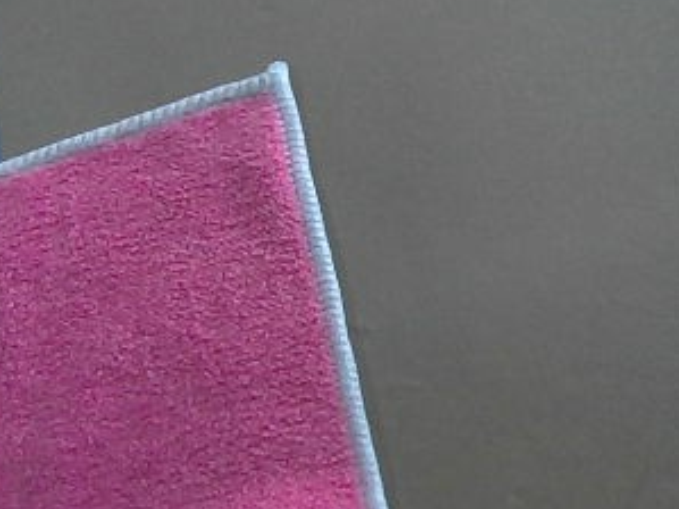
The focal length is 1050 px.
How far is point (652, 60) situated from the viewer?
0.916 feet

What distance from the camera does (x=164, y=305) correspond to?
0.31 metres

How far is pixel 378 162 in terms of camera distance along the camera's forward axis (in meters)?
0.30

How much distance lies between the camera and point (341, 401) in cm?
28.8

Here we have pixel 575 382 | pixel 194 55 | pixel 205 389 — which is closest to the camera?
pixel 575 382

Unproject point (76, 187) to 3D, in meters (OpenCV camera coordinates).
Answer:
(-0.080, -0.020, 0.330)

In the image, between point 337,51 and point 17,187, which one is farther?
point 17,187

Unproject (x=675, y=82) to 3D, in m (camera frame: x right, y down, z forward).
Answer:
(0.090, -0.046, 0.276)

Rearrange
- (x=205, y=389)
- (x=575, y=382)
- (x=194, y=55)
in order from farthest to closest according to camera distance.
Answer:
(x=194, y=55)
(x=205, y=389)
(x=575, y=382)

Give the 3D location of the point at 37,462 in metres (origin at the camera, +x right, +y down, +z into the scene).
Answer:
(-0.087, 0.061, 0.315)

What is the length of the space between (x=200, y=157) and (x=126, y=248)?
1.38 inches

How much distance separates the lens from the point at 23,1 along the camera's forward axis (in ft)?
1.16

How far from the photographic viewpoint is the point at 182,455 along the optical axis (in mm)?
300

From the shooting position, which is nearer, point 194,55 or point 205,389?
point 205,389

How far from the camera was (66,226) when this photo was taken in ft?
1.08

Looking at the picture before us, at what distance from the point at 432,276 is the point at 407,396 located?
0.03 metres

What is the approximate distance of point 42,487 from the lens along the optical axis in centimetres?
31.3

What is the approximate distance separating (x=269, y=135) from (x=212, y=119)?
2.0 cm

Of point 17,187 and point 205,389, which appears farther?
point 17,187

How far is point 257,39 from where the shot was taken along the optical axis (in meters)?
0.32

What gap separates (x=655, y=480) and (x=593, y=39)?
0.12 metres

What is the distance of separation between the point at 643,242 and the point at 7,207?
0.635 ft

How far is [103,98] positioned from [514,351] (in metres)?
0.15
